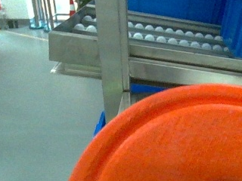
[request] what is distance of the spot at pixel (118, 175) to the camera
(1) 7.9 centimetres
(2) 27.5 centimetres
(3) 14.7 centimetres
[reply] (1) 7.9 centimetres
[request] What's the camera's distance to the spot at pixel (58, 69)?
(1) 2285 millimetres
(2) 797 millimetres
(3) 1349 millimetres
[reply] (2) 797 millimetres
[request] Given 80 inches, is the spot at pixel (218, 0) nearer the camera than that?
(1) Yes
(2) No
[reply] (1) Yes
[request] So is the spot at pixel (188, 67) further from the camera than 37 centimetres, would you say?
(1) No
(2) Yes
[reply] (2) Yes
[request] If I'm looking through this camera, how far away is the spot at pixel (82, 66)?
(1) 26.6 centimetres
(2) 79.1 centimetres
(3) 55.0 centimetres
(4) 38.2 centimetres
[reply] (2) 79.1 centimetres
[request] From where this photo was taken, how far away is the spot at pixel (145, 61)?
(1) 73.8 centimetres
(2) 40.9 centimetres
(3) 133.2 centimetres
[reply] (1) 73.8 centimetres
